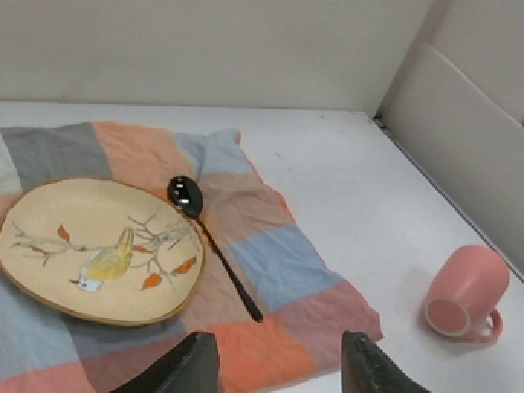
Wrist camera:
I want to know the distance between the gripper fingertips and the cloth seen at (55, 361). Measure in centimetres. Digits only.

39.9

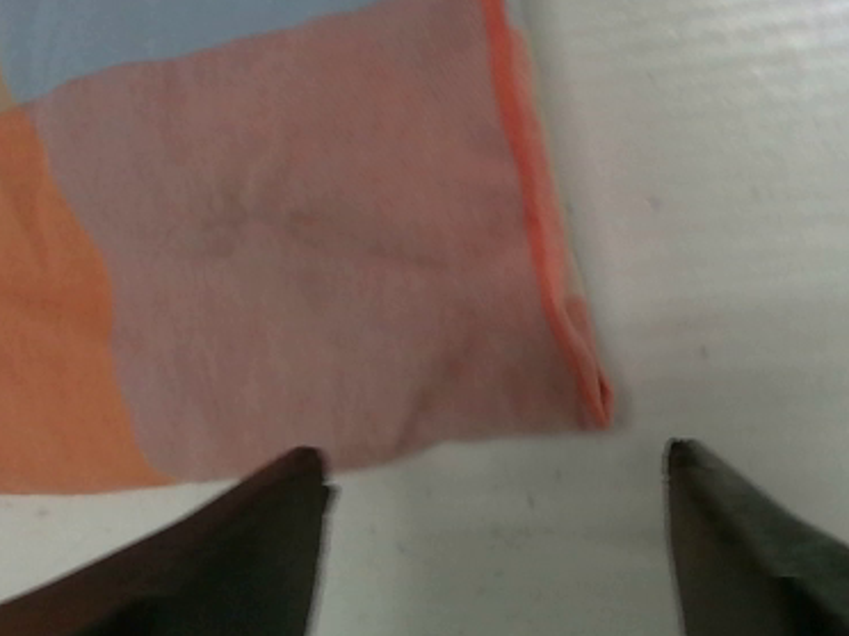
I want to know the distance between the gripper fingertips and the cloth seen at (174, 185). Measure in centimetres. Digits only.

8.4

